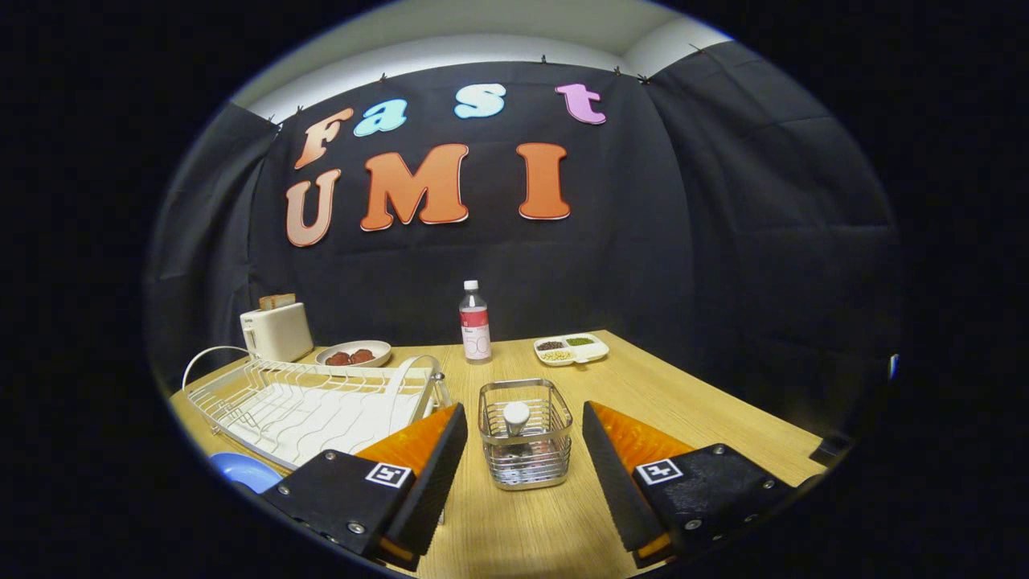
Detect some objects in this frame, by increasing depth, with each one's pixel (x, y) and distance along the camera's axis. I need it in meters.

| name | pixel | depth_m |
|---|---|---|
| white divided plate | [596, 351] | 0.501 |
| plastic bottle | [473, 309] | 0.516 |
| white divided plate | [381, 350] | 0.585 |
| orange letter | [436, 179] | 0.694 |
| orange letter | [543, 200] | 0.733 |

